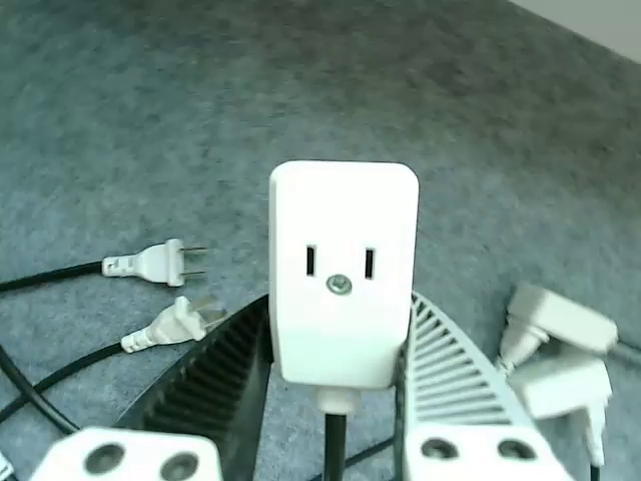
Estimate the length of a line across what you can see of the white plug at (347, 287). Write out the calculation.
Physical span ≈ 3.3 cm
Opposite edges: (270, 287), (411, 287)
Span in pixels = 411 - 270 = 141 px
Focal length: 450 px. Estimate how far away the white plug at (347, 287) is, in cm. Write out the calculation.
Distance = focal length × physical span / span in pixels = 450 × 3.3 / 141 = 10.5 cm
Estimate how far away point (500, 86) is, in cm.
27.1
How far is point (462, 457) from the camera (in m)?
0.07
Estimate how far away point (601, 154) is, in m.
0.28
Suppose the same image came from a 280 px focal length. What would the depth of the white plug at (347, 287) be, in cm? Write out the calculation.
Distance = focal length × physical span / span in pixels = 280 × 3.3 / 141 = 6.6 cm
